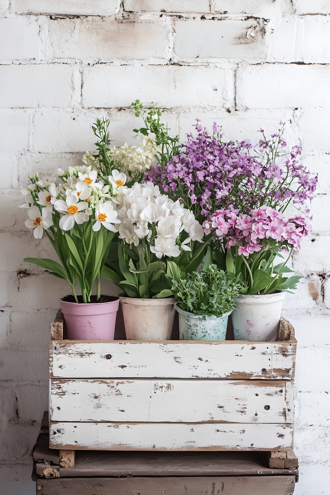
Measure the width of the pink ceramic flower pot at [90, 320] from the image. around 9.7 cm
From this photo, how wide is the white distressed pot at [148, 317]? around 9.9 cm
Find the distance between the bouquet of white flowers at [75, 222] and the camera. around 106.7 cm
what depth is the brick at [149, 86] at around 126.3 cm
